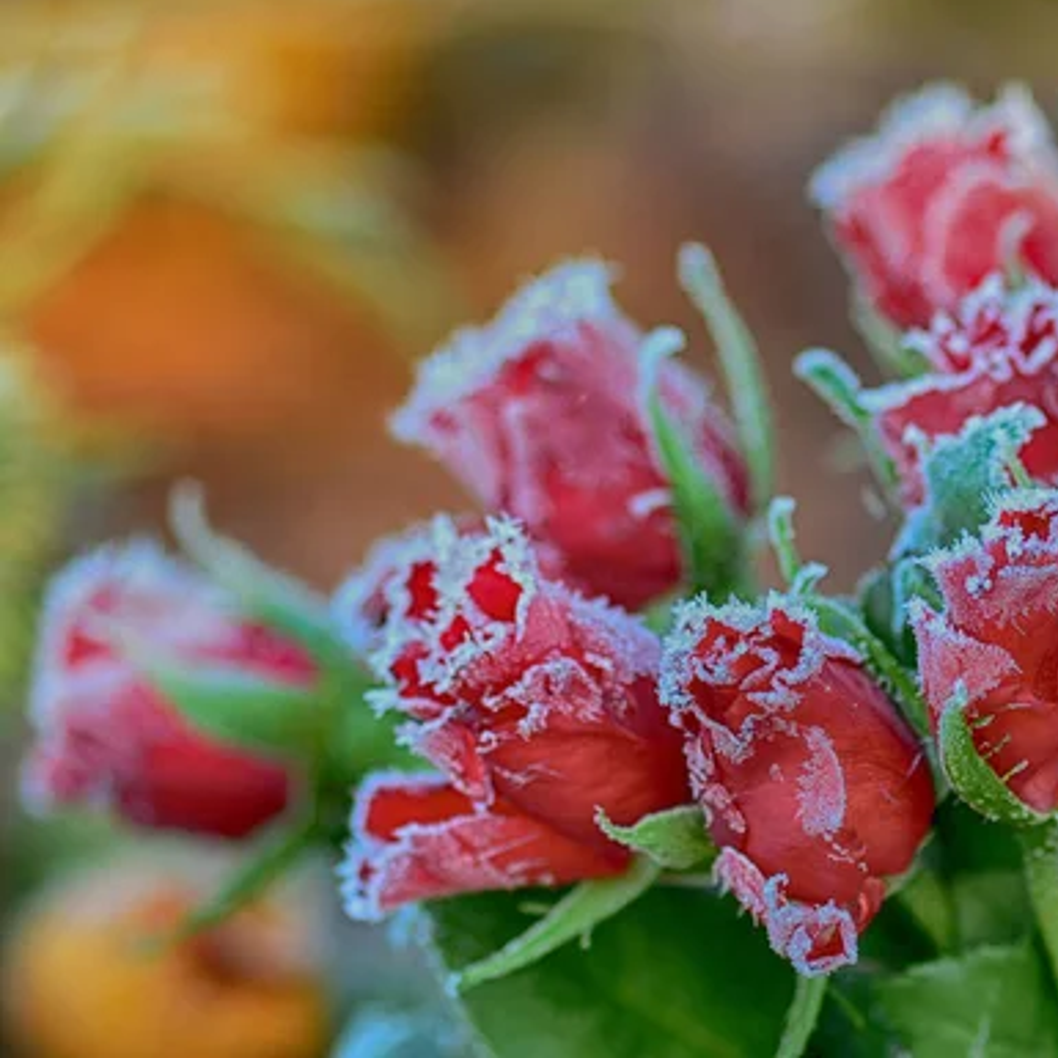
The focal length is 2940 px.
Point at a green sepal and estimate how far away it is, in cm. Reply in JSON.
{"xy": [691, 487], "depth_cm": 30.3}
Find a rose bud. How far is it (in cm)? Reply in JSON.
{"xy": [795, 773], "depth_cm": 26.0}
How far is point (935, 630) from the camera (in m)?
0.257
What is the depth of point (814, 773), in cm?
26.0
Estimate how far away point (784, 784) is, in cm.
26.0
